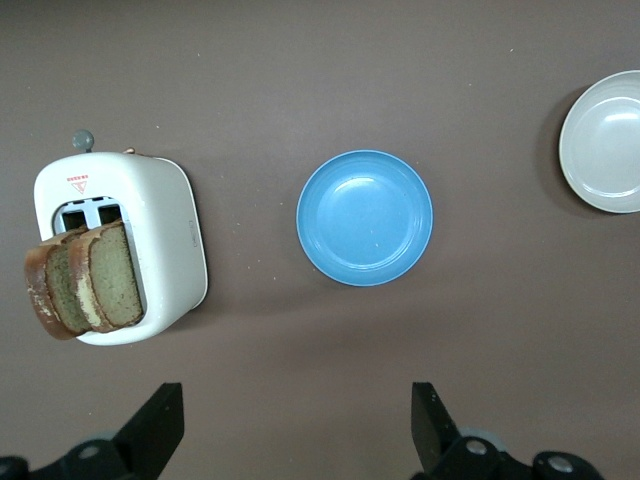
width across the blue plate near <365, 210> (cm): 20
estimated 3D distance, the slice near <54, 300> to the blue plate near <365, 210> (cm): 40
